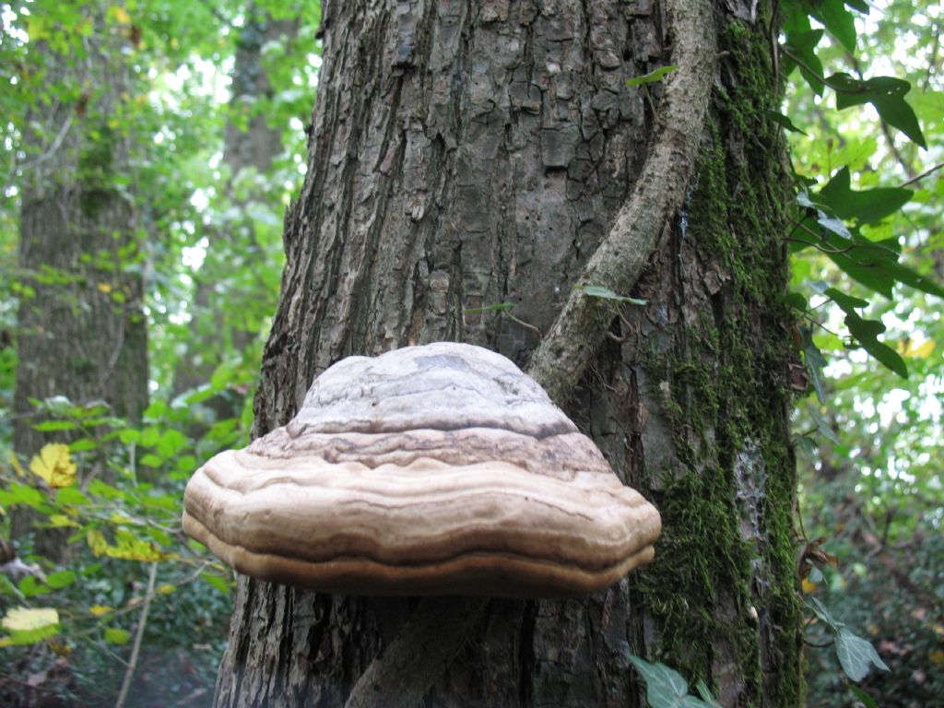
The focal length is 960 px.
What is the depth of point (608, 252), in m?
0.561
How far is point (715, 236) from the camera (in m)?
0.587
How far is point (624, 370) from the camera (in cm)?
56.2
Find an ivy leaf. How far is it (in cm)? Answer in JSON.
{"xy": [862, 199], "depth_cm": 63.3}
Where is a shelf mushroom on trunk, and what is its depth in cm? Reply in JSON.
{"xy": [425, 485], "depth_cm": 46.4}
